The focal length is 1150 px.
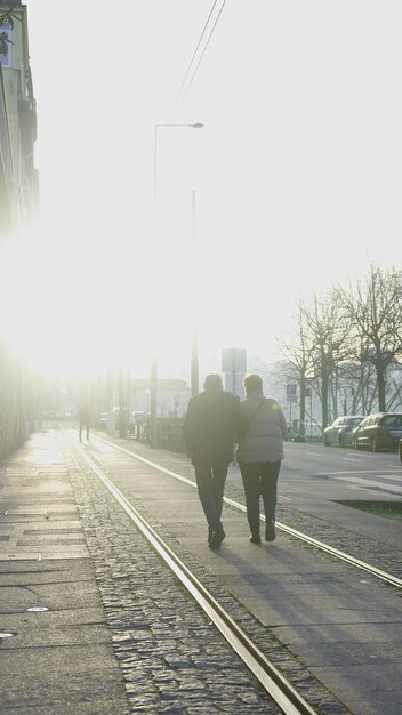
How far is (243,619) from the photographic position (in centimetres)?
724

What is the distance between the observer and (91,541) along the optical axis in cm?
1138

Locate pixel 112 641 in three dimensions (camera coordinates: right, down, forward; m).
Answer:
(-0.51, 1.62, 6.57)

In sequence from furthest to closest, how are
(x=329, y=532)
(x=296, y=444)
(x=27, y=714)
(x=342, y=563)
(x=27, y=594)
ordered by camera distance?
(x=296, y=444) > (x=329, y=532) > (x=342, y=563) > (x=27, y=594) > (x=27, y=714)

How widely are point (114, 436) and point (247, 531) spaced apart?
51.2 metres

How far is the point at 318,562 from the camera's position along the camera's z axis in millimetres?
10039

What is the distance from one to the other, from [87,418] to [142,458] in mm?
19775

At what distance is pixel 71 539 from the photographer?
38.1 feet

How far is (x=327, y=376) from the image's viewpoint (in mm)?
64375

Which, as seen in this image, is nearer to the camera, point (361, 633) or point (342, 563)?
point (361, 633)

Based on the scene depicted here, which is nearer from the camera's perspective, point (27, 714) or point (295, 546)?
point (27, 714)

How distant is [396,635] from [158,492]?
11744 millimetres

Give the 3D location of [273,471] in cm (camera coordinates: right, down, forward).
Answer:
(72, 113, 1140)

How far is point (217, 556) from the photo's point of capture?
10.4 meters

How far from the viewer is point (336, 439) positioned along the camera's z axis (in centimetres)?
4850

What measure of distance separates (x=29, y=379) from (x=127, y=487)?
41.5 m

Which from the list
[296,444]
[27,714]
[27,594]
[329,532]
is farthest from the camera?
[296,444]

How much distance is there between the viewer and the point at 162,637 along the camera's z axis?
665cm

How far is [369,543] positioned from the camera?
11562mm

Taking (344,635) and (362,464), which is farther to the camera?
(362,464)

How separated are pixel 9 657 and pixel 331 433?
43.6 metres

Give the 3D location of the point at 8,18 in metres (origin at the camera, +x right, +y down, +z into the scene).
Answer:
(-1.52, -2.68, 9.08)

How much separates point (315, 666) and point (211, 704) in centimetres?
96
